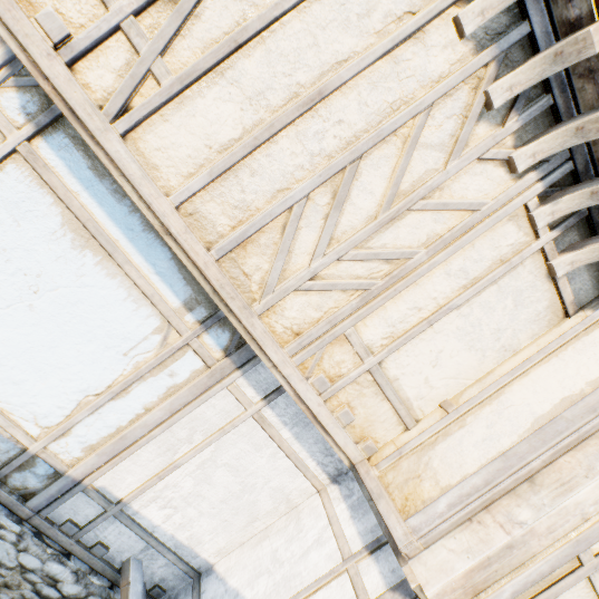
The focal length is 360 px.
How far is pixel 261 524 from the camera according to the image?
13.2 ft

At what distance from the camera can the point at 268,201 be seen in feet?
8.48

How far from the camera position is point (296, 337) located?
2.89m

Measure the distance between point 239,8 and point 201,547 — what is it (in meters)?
4.97

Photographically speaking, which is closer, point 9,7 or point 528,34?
point 9,7

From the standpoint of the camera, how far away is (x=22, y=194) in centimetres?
272

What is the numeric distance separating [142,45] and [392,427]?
11.4 feet

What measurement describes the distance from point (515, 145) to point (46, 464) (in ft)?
16.4

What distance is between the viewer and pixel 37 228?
9.16 ft

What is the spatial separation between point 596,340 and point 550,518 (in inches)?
60.7

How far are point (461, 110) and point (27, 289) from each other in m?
3.69

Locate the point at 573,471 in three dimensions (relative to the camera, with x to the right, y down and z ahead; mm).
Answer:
(1836, 1161, 2446)

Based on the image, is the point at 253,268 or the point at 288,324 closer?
the point at 253,268

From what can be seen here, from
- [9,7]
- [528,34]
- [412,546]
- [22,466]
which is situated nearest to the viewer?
[9,7]

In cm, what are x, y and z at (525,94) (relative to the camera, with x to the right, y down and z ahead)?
(165, -150, 279)

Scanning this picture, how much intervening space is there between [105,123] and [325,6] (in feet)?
5.16

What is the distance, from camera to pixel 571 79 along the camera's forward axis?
271 cm

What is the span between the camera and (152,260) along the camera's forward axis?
3.05 metres

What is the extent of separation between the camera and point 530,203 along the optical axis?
119 inches

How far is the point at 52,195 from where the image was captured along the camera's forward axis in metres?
2.77

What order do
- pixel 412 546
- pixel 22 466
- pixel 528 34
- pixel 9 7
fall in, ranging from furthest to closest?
pixel 22 466
pixel 528 34
pixel 412 546
pixel 9 7

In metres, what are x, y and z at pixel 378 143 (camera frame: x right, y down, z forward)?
(0.56, -1.12, 2.66)

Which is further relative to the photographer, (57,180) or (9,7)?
(57,180)
